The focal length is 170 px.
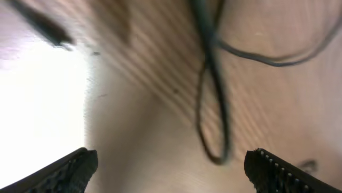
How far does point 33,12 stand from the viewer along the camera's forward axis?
4.86 inches

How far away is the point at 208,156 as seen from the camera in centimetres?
29.2

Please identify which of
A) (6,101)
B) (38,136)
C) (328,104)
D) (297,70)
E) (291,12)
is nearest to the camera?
(6,101)

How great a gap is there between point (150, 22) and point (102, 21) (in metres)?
0.041

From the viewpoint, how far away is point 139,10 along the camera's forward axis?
146 millimetres

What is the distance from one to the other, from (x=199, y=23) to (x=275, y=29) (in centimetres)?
10.2

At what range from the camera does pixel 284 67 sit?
24.4 centimetres

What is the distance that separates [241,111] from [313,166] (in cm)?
44.3

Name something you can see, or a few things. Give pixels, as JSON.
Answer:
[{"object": "long black cable", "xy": [213, 53]}]

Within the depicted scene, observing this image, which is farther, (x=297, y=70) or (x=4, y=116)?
(x=297, y=70)

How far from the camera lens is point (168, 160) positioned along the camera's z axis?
0.855ft

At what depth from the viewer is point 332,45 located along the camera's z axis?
25.4cm

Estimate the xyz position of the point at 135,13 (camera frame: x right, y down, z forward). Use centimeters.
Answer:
(-3.1, -7.0, 14.6)

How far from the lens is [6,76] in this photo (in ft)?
0.449

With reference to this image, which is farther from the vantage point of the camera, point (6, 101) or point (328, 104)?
point (328, 104)

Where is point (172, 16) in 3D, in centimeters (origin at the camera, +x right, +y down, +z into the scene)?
(0.0, -7.3, 15.8)

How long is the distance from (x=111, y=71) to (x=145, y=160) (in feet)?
0.456

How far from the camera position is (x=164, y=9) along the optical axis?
0.497 ft
